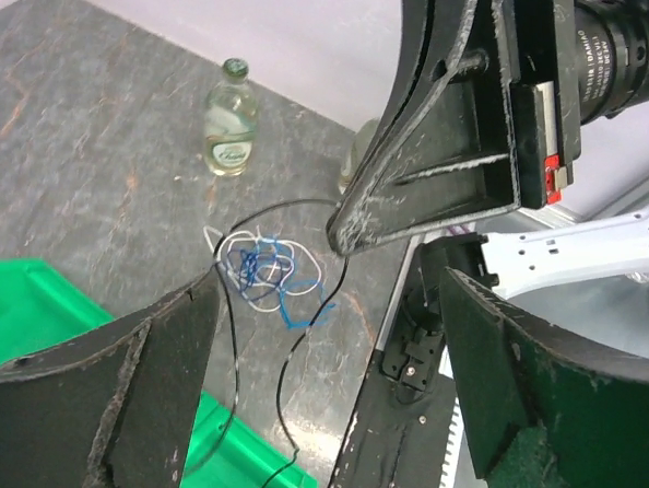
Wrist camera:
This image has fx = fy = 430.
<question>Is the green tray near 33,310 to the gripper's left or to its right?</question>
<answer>left</answer>
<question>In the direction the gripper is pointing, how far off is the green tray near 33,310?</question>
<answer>Roughly 138 mm.</answer>
